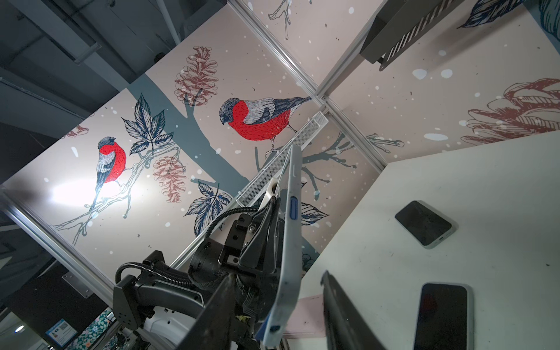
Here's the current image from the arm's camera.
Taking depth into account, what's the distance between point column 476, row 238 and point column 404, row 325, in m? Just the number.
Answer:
0.203
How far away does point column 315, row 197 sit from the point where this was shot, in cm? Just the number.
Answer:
84.3
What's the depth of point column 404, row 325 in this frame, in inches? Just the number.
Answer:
14.2
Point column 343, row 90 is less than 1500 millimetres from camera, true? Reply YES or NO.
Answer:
YES
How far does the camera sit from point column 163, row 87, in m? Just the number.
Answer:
0.764
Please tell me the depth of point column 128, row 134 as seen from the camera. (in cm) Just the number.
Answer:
72.7
